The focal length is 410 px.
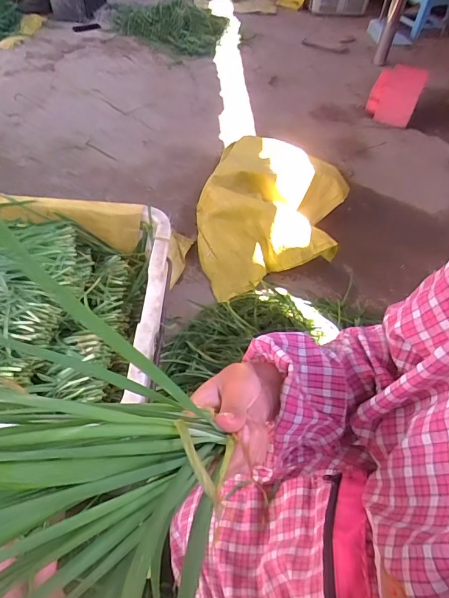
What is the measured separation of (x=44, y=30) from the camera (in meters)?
2.118

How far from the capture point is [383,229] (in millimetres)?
1375

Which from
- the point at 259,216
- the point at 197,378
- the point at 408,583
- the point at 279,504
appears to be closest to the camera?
the point at 408,583

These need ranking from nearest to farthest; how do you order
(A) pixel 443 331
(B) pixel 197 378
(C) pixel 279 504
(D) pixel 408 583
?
1. (D) pixel 408 583
2. (A) pixel 443 331
3. (C) pixel 279 504
4. (B) pixel 197 378

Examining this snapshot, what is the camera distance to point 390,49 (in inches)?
95.54

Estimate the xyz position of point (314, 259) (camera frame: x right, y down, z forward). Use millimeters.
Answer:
(257, -113, 1203)

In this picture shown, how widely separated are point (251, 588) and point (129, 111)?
1775mm

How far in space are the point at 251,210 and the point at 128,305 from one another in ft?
1.721

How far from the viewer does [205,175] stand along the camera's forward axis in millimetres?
1504

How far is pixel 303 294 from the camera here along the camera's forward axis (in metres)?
1.179

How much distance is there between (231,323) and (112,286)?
0.345 m

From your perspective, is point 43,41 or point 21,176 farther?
point 43,41

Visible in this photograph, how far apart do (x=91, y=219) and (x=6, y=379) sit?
0.358 meters

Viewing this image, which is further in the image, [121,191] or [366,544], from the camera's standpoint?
[121,191]

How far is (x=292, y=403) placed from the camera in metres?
0.319

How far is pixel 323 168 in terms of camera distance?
1.306 meters

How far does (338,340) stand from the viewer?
1.292 ft

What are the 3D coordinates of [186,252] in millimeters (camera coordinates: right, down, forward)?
(-115, -138, 1237)

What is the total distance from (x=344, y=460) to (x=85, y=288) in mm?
528

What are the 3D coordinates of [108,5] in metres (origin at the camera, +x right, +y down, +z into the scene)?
(-0.621, -1.563, 2.242)

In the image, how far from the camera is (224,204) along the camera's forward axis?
1.180 metres

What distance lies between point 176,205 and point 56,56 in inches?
46.50

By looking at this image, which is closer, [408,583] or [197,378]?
[408,583]
